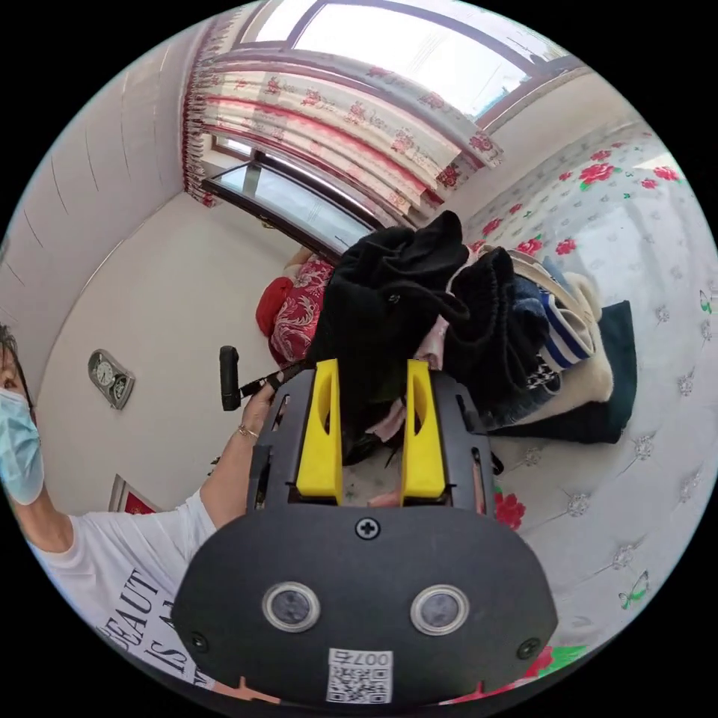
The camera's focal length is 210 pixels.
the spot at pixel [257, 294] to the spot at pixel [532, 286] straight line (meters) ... 1.93
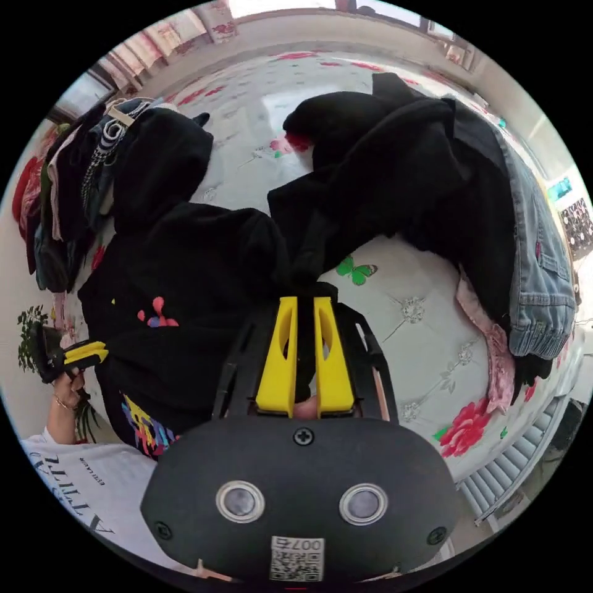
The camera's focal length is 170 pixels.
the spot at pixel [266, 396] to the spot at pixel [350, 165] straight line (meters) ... 0.21
